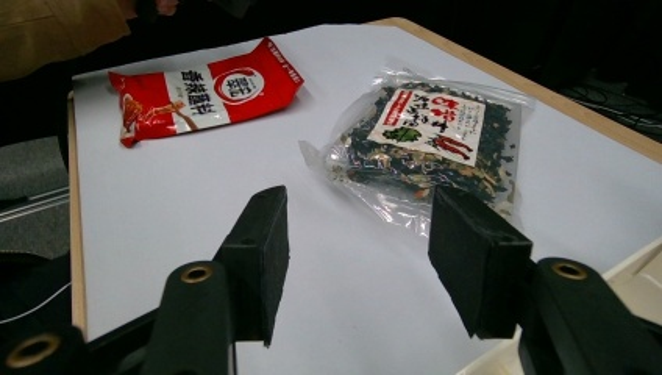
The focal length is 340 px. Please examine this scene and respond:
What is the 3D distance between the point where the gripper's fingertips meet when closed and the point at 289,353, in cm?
14.2

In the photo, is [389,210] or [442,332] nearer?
[442,332]

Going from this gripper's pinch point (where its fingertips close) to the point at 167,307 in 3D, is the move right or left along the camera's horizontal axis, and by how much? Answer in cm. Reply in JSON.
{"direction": "left", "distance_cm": 3.6}

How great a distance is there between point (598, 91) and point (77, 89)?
2190 millimetres

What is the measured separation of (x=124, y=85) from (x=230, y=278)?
42.3 cm

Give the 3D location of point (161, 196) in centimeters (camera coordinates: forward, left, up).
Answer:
(30.6, 15.3, -0.8)

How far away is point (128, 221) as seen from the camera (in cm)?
28.6

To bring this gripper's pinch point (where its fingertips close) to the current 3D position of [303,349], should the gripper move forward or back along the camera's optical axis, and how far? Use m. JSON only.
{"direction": "forward", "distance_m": 0.100}

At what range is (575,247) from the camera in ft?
0.87

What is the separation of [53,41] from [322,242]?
38.5cm

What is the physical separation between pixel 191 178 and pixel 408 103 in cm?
23.8

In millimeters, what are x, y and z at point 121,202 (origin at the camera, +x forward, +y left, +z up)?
(301, 187, -13)

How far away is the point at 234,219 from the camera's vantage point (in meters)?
0.29

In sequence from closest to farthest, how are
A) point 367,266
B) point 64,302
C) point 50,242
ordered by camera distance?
point 367,266
point 64,302
point 50,242

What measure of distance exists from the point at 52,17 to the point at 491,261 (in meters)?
0.49

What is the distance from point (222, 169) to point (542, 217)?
0.29 metres

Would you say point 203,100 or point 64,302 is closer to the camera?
point 64,302

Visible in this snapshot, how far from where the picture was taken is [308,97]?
425mm

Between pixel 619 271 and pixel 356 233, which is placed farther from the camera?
pixel 356 233

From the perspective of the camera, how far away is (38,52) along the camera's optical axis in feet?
1.24

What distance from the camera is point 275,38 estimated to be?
558 millimetres

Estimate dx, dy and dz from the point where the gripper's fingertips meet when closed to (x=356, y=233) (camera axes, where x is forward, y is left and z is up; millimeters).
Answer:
(164, -12, -31)

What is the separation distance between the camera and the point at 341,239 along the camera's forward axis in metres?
0.27

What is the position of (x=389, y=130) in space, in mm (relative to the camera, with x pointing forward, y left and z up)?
(335, -58, 56)

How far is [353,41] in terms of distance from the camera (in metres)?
0.55

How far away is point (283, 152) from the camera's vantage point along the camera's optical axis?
349 millimetres

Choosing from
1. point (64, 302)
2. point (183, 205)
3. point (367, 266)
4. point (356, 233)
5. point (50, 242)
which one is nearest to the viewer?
point (367, 266)
